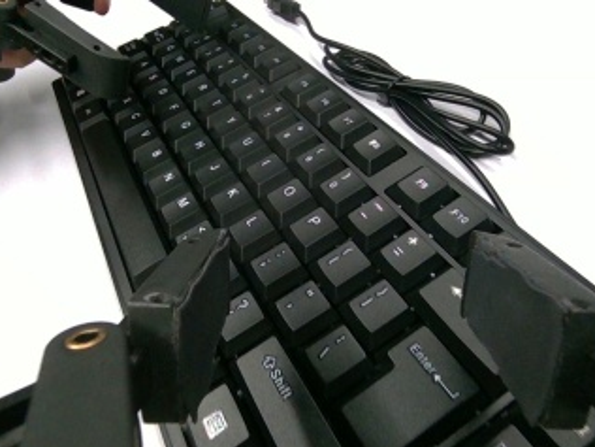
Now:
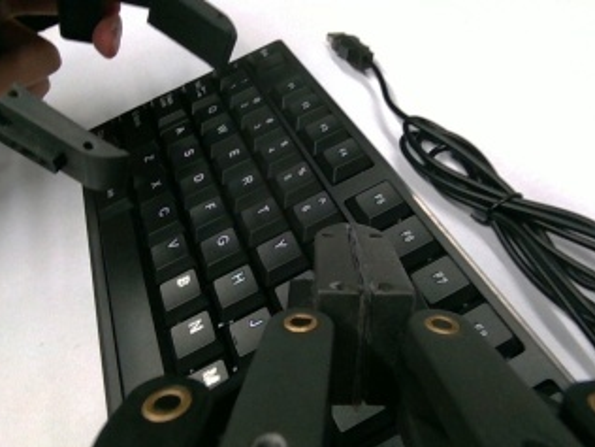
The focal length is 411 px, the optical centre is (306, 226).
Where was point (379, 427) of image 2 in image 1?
[307, 207]
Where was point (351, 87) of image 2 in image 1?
[284, 32]
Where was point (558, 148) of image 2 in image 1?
[441, 54]
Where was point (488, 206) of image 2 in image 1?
[386, 87]
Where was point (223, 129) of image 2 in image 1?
[180, 59]
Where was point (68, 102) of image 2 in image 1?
[38, 66]
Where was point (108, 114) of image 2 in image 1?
hidden
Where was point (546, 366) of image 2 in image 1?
[420, 158]
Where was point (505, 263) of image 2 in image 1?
[402, 125]
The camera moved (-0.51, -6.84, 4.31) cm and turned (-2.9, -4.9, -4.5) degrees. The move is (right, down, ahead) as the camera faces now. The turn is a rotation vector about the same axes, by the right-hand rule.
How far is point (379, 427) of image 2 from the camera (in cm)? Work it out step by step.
Same point in image 1: (307, 207)
Lens distortion: small
Without the rotation = (307, 207) rotated by (2.9, 4.9, 4.5) degrees = (345, 188)
Disparity in y = 188 - 427 = -239 px
Pixels from centre = 188 - 226 = -38 px
Depth = (focal length * move down - pixels from centre * move ahead) / disparity = (411 * (-6.84) - (-38) * 4.31) / (-239) = (-2811.24 - (-163.78)) / (-239) = -2647.46 / (-239) = 11.1 cm
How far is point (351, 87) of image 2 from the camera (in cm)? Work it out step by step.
Same point in image 1: (284, 32)
Lens distortion: small
Without the rotation = (284, 32) rotated by (2.9, 4.9, 4.5) degrees = (336, 6)
Disparity in y = 6 - 87 = -81 px
Pixels from centre = 6 - 226 = -220 px
Depth = (focal length * move down - pixels from centre * move ahead) / disparity = (411 * (-6.84) - (-220) * 4.31) / (-81) = (-2811.24 - (-948.2)) / (-81) = -1863.04 / (-81) = 23.0 cm
